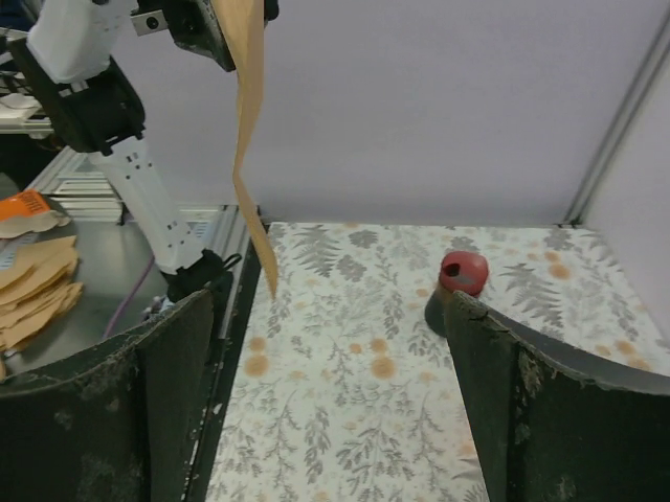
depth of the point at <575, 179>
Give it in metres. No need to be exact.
0.87 metres

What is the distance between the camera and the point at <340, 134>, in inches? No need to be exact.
32 inches

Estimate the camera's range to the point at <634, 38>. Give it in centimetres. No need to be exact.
68 centimetres

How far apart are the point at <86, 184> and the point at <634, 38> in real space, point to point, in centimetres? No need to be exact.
118 centimetres

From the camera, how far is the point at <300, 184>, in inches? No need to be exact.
36 inches

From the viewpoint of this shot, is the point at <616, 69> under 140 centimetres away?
Yep

